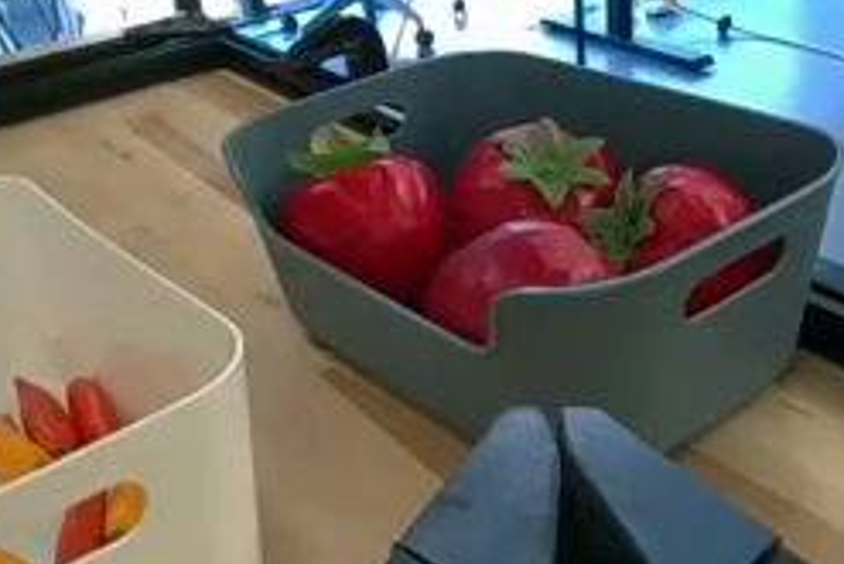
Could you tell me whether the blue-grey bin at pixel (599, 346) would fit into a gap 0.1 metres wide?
No
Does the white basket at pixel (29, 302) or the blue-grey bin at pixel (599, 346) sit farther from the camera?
The white basket.
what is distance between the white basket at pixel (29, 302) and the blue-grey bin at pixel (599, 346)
I'd say 22.2 centimetres.
